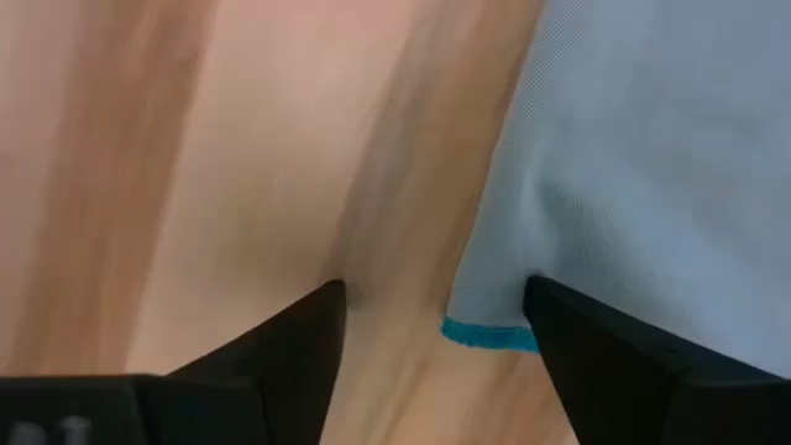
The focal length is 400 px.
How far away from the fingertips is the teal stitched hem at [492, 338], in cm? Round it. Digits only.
2

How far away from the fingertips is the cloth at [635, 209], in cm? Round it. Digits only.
6

